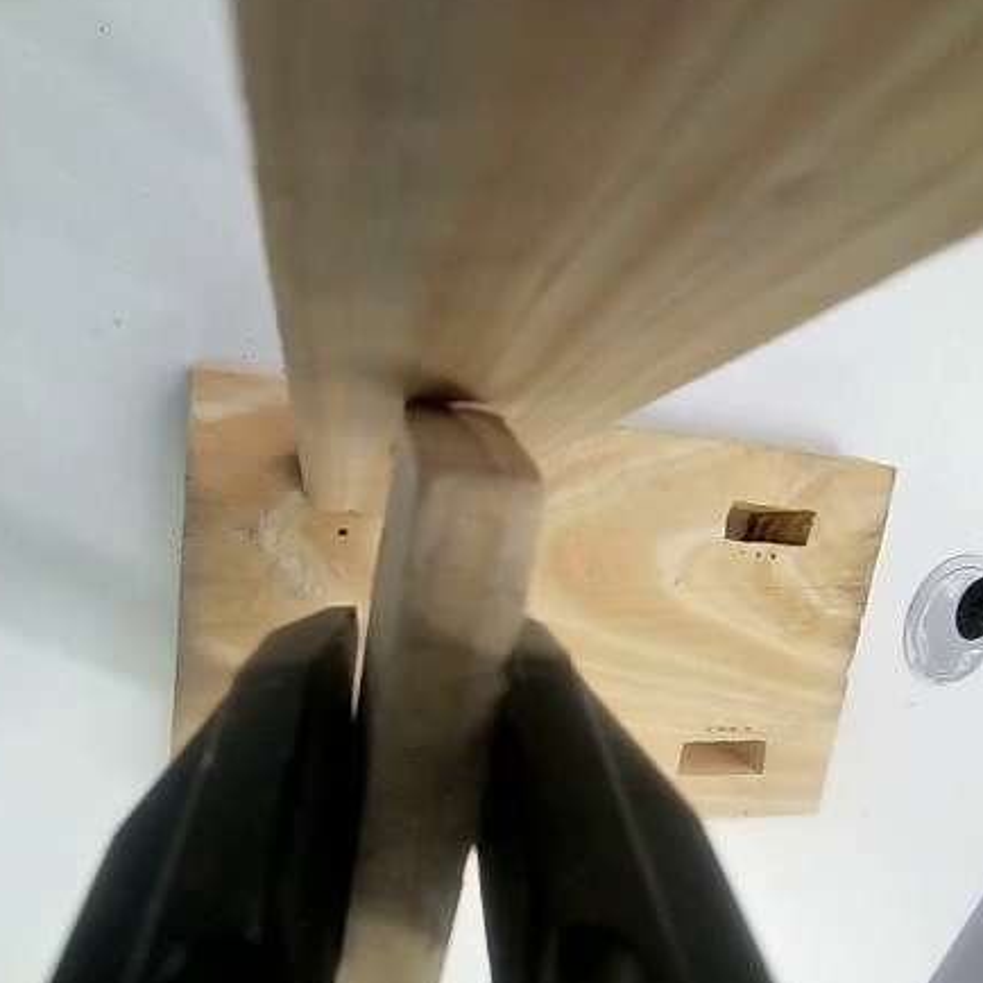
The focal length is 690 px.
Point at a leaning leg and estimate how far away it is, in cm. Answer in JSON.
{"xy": [669, 152], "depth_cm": 5.4}
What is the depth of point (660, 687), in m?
0.19
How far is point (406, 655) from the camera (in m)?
0.07
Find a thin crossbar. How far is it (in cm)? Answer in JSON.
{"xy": [436, 626], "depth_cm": 6.6}
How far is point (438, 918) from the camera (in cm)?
7.8
